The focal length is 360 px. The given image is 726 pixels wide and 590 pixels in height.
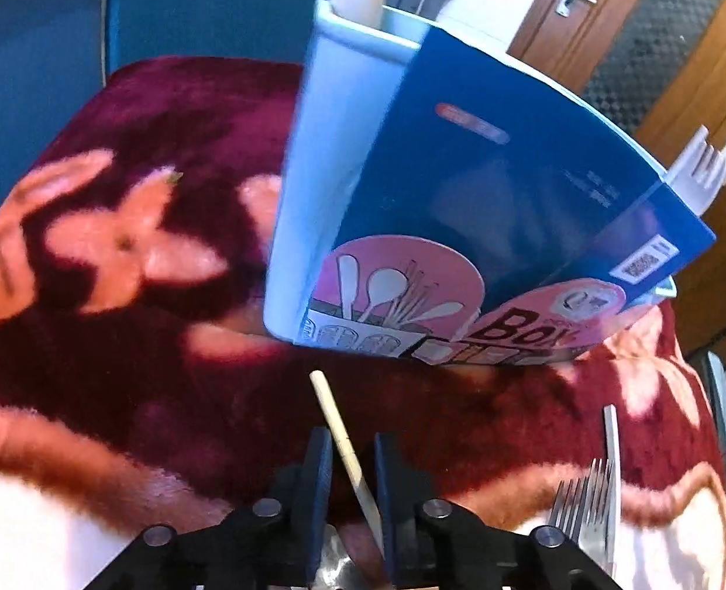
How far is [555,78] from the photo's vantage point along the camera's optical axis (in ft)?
3.28

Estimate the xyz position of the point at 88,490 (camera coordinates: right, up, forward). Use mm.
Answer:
(-91, -60, 80)

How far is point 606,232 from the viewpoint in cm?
8.1

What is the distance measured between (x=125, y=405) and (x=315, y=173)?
0.10 metres

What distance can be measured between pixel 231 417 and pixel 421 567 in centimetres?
8.0

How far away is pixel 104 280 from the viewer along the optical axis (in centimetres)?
13.9

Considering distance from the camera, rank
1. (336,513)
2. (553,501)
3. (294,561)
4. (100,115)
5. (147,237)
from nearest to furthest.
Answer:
1. (294,561)
2. (336,513)
3. (553,501)
4. (147,237)
5. (100,115)

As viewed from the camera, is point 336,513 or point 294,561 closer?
point 294,561

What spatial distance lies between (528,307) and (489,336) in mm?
23

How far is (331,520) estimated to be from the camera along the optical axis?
100 mm

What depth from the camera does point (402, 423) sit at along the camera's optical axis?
129 mm

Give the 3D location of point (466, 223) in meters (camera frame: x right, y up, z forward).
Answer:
(0.025, 0.018, 0.084)

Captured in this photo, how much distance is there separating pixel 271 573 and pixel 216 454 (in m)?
0.06

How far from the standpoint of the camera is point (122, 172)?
16.7 cm

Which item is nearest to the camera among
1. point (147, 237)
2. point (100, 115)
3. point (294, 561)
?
point (294, 561)

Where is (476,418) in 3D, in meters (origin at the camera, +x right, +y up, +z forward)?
(0.048, -0.050, 0.139)

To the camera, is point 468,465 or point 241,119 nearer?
point 468,465

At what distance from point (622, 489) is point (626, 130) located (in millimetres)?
1396

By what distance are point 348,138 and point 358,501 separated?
0.11m

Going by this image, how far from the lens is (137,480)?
89 millimetres

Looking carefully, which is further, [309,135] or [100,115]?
[100,115]

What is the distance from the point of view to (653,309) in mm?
262

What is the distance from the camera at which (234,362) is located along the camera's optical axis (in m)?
0.12
